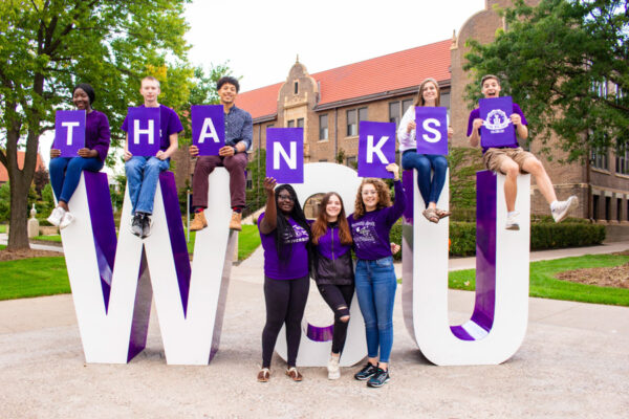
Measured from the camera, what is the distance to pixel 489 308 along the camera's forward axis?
16.7 ft

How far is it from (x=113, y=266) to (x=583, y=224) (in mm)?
22471

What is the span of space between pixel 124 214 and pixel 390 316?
294 cm

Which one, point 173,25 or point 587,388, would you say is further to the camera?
point 173,25

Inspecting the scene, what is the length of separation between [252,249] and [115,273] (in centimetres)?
1210

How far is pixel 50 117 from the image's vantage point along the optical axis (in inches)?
501

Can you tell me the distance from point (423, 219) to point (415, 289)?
2.40 ft

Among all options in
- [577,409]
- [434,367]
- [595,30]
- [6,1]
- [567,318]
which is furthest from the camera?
[595,30]

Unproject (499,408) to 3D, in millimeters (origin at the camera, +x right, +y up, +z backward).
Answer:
(1382, -1484, -3539)

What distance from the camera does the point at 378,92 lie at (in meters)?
32.0

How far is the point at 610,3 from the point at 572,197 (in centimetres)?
1261

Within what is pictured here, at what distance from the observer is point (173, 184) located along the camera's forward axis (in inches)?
200

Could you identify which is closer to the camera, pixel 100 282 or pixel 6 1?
pixel 100 282

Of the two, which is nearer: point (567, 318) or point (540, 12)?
point (567, 318)

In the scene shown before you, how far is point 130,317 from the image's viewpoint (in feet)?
16.2

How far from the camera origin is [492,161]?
4.98m

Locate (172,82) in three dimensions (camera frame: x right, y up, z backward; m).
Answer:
(-4.32, 3.87, -14.41)

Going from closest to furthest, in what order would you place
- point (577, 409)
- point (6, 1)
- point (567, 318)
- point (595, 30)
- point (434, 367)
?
1. point (577, 409)
2. point (434, 367)
3. point (567, 318)
4. point (6, 1)
5. point (595, 30)

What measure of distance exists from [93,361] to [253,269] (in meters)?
8.22

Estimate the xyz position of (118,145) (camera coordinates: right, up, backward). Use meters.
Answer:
(-6.52, 2.15, -15.79)

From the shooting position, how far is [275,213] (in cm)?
418

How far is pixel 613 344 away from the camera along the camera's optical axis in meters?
5.41

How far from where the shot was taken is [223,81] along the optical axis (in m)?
4.93
